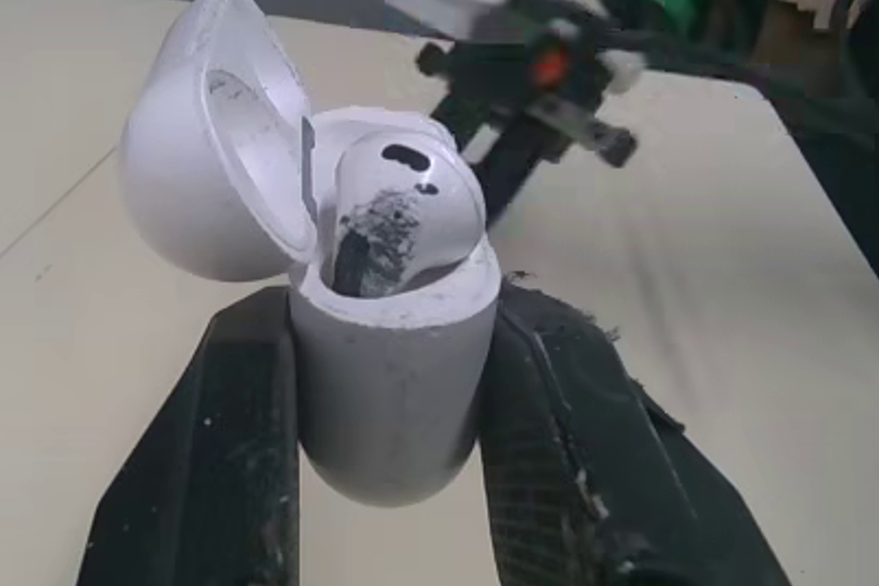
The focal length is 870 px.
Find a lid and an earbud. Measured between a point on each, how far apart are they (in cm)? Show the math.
Lid: pixel (215, 145), depth ~ 7.8 cm
Earbud: pixel (409, 204), depth ~ 7.8 cm
Offset across the image ~ 1.8 cm
Depth offset = 7.8 - 7.8 = 0.0 cm
Total distance = sqrt(offset across the image**2 + depth offset**2) = sqrt(1.8**2 + 0.0**2) = 1.8 cm
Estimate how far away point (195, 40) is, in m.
0.09
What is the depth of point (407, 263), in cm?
7.8
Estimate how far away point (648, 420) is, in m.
0.07
